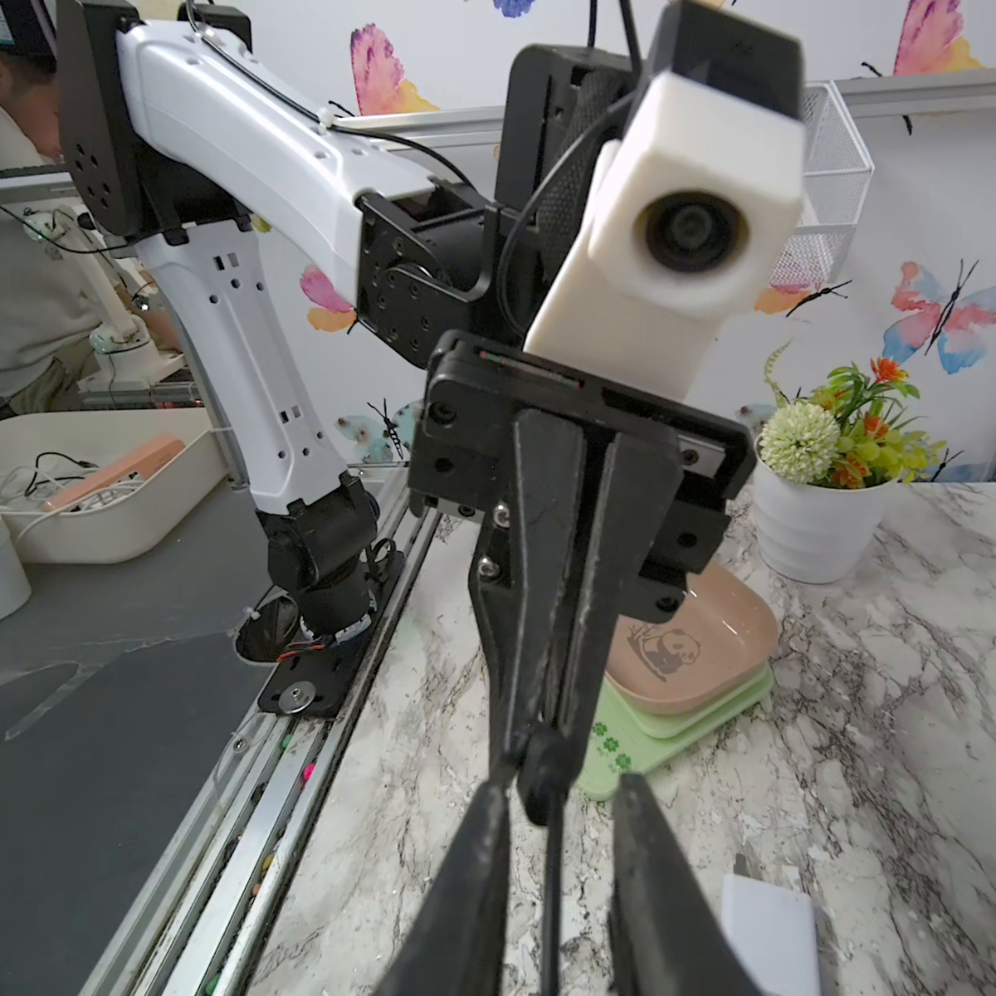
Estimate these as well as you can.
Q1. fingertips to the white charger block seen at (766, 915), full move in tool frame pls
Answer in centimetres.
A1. right by 12.0 centimetres, then down by 24.1 centimetres, then forward by 11.6 centimetres

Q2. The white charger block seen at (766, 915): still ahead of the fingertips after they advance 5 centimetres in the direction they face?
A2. yep

